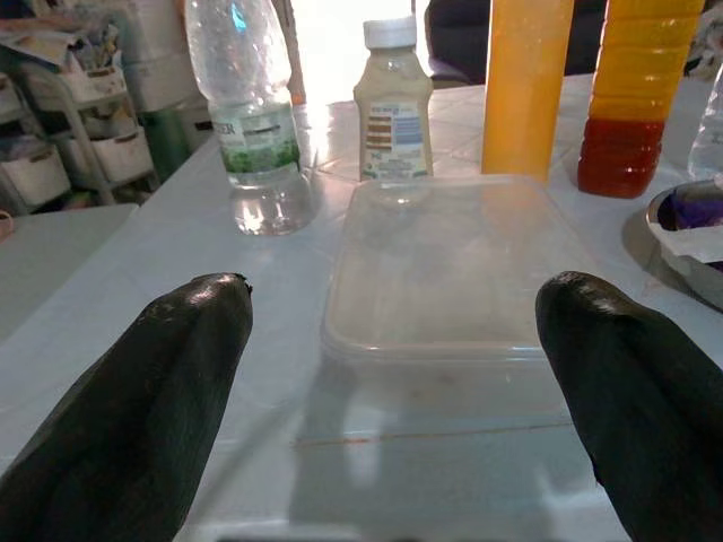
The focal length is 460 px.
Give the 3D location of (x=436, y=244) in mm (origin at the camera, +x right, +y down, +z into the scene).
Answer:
(48, -17, 314)

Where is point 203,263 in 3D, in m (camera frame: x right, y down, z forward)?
(-0.116, -0.005, 0.329)

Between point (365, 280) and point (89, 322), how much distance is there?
17.0 cm

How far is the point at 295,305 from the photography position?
270mm

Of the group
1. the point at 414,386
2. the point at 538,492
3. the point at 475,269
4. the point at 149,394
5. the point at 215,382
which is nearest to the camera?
the point at 149,394

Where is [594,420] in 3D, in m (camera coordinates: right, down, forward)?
(0.039, 0.026, 0.079)

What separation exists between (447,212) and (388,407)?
0.634ft

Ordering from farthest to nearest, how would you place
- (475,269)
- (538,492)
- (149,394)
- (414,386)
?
(475,269), (414,386), (538,492), (149,394)

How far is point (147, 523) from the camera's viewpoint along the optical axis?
2.39 inches

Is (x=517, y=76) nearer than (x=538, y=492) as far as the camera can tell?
No

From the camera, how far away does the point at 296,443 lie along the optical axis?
0.191 meters

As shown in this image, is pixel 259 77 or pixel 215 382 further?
pixel 259 77

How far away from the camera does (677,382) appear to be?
2.41 inches

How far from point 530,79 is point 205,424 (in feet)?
1.042

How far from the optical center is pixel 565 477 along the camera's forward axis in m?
0.169

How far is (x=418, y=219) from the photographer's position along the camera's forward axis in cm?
34.9

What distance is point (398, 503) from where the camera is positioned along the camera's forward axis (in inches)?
6.63

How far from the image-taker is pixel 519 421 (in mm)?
190

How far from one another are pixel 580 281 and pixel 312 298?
19.9cm

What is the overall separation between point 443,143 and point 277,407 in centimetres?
40.3

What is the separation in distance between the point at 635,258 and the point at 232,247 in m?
0.276

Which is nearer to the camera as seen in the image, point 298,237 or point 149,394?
point 149,394

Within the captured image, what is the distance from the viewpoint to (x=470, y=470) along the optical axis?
0.175 metres
